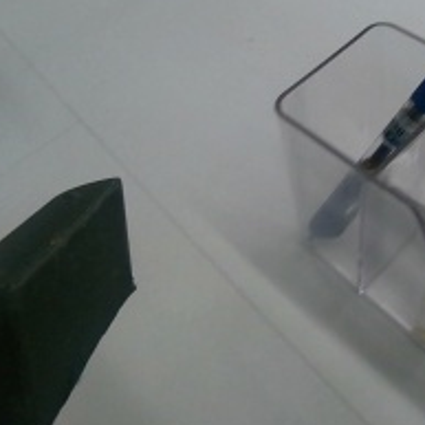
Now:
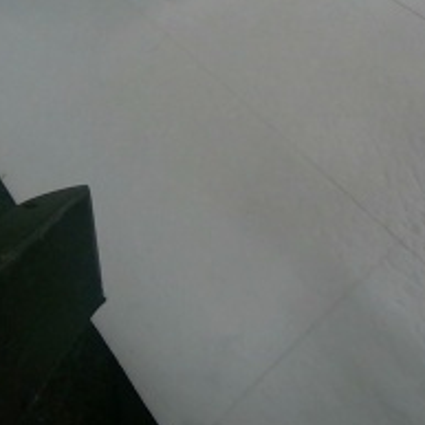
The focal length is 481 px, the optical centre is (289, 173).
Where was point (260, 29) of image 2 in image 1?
[158, 396]
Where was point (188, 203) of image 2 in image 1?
out of view
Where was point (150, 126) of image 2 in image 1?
out of view
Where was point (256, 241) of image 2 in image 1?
out of view
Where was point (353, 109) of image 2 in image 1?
out of view
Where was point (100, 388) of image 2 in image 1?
out of view
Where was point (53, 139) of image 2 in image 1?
out of view
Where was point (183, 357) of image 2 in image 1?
out of view
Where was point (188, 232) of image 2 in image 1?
out of view
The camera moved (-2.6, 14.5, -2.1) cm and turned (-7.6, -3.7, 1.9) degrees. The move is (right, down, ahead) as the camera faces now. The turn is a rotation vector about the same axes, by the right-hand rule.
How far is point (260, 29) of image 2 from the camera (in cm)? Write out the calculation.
Same point in image 1: (158, 396)
Lens distortion: small
Without the rotation = (158, 396) rotated by (7.6, 3.7, -1.9) degrees = (202, 323)
Shift in y = 323 - 29 = 294 px
Pixels from centre = 323 - 173 = 150 px
Depth = (focal length * move down - pixels from centre * move ahead) / shift = (481 * 14.5 - 150 * (-2.1)) / 294 = (6974.5 - (-315)) / 294 = 7289.5 / 294 = 24.8 cm
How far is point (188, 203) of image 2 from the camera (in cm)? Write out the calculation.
Same point in image 1: out of view, so can't triangulate
Depth ≈ 20.7 cm
